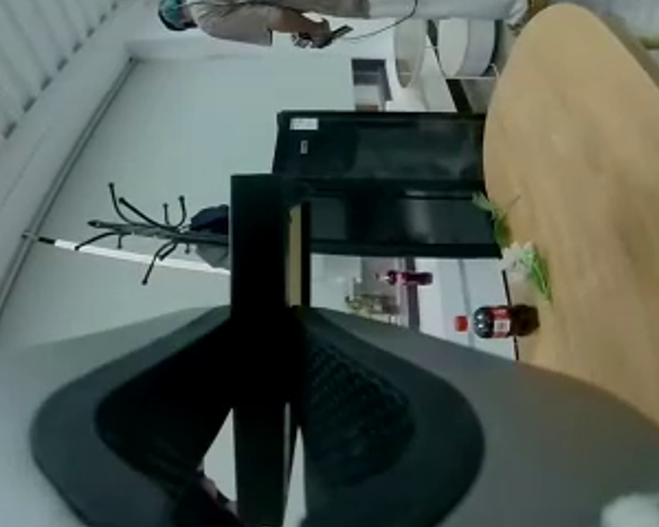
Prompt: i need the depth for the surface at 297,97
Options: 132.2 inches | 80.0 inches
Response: 80.0 inches

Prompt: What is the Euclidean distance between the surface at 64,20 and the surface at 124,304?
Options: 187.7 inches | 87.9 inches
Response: 87.9 inches

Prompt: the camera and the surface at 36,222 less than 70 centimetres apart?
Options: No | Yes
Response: No

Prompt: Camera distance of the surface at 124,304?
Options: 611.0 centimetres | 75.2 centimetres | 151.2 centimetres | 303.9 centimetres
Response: 151.2 centimetres

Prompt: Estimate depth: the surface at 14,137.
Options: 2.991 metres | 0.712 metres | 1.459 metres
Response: 1.459 metres

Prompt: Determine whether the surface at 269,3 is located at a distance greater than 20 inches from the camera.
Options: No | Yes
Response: Yes

